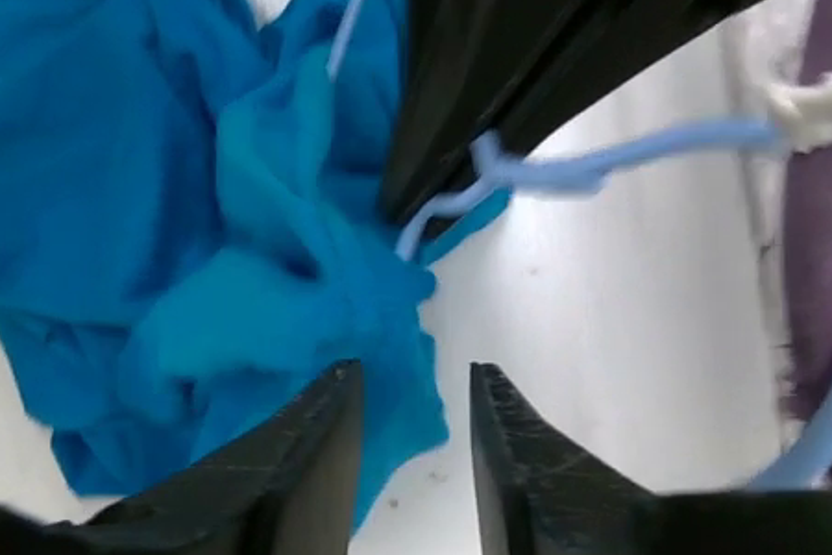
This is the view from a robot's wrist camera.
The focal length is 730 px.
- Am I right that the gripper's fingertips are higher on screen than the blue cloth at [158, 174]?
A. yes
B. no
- B.
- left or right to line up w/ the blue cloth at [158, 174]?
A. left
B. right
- A.
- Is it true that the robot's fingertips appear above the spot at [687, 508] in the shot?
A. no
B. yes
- B.
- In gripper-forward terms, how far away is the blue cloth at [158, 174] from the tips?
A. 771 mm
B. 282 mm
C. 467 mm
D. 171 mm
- D.
